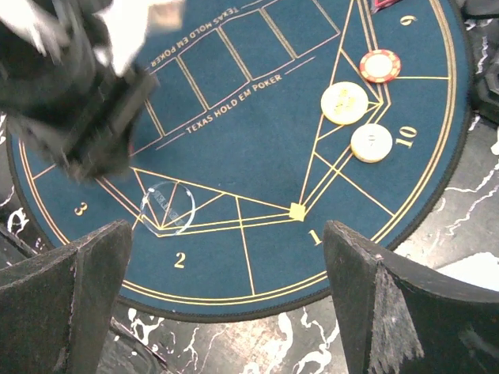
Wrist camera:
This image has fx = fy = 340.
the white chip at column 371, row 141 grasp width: 44 mm
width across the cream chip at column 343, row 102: 52 mm
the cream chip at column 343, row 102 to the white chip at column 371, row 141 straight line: 58 mm
